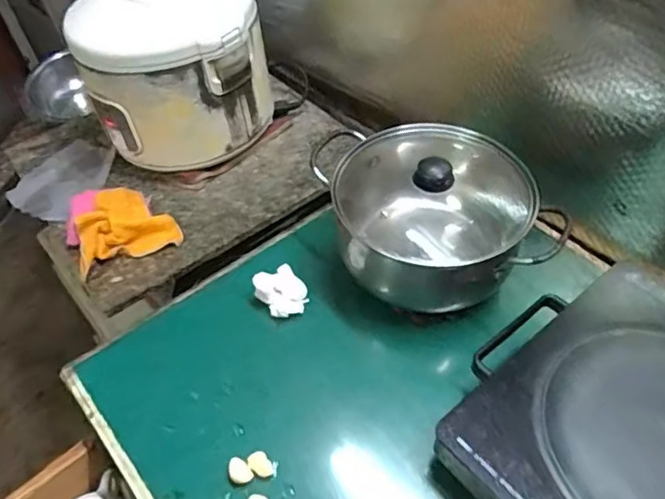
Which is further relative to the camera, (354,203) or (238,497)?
(354,203)

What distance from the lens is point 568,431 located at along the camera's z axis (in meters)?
0.491

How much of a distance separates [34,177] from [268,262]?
466 mm

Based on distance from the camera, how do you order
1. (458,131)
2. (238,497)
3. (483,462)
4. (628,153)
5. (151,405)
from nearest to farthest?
(483,462) → (238,497) → (151,405) → (458,131) → (628,153)

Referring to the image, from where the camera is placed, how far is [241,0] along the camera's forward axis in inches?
29.48

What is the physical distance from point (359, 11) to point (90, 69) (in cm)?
43.1

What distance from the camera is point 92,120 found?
1010 millimetres

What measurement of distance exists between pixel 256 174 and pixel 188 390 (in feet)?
1.261

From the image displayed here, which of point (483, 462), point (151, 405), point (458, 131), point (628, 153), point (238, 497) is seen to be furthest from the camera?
point (628, 153)

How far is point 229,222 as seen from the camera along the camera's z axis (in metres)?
0.799

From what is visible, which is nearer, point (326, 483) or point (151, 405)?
point (326, 483)

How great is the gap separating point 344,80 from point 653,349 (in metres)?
0.691

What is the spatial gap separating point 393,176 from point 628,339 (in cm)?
34.6

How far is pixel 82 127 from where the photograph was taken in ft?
3.326

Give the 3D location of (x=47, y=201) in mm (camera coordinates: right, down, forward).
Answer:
(-432, -72, 840)

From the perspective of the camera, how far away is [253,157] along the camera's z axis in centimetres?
88.8

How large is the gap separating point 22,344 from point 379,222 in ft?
4.773

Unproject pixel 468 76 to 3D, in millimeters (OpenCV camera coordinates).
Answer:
(221, -280, 899)

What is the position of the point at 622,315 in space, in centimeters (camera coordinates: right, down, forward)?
(29.7, 6.8, 56.8)

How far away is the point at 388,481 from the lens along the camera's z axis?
546mm

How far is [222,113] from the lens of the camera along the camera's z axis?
794mm

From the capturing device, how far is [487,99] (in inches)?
34.70

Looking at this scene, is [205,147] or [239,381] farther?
[205,147]
